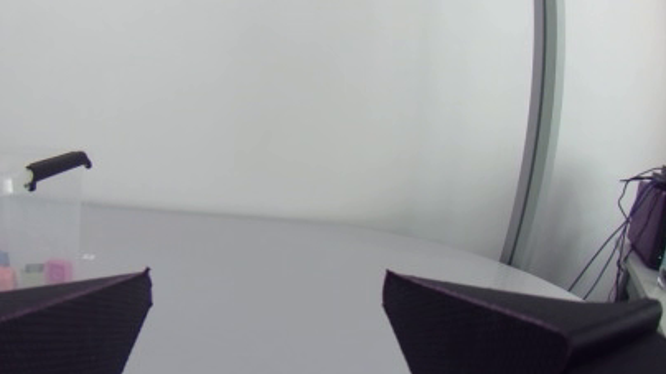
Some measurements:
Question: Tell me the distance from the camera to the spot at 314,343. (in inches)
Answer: 15.2

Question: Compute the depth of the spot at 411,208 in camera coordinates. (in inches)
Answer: 35.0

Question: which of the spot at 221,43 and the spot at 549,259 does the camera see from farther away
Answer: spot at 549,259

